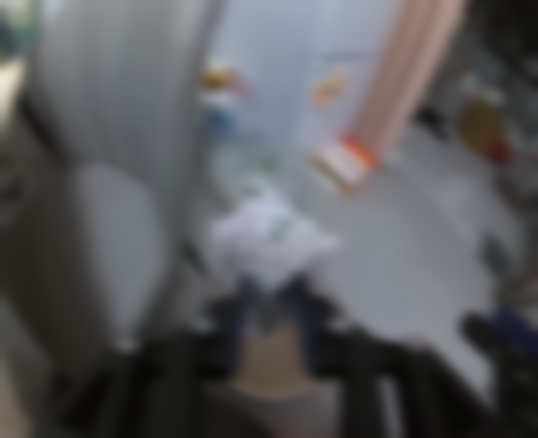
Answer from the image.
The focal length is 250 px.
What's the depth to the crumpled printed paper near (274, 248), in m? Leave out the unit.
0.117
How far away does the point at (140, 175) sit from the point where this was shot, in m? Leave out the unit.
0.462
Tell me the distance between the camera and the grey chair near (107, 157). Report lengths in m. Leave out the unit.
0.472
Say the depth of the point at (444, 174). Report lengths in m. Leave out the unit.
1.368
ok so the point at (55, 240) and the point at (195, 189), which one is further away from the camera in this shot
point at (195, 189)
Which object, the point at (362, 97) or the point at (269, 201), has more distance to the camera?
point at (362, 97)
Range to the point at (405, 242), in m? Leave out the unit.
1.019
